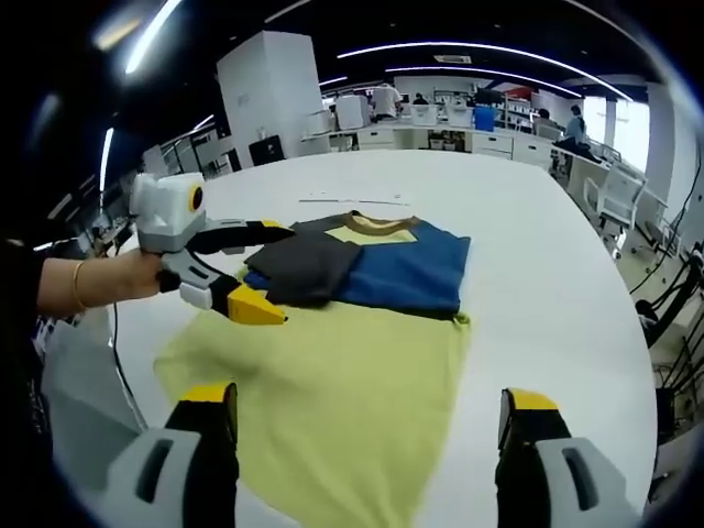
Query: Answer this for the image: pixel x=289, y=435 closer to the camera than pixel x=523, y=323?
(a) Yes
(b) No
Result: (a) Yes
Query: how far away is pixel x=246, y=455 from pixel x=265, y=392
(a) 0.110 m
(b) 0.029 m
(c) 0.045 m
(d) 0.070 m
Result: (d) 0.070 m
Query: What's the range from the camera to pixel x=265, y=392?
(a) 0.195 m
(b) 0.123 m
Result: (a) 0.195 m
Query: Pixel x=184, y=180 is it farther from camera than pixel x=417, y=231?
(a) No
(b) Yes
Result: (a) No
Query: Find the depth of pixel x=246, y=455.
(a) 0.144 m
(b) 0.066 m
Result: (a) 0.144 m
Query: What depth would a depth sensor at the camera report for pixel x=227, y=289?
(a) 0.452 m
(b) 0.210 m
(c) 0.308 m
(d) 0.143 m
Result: (d) 0.143 m
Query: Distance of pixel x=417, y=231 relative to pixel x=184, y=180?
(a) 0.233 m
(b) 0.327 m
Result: (b) 0.327 m
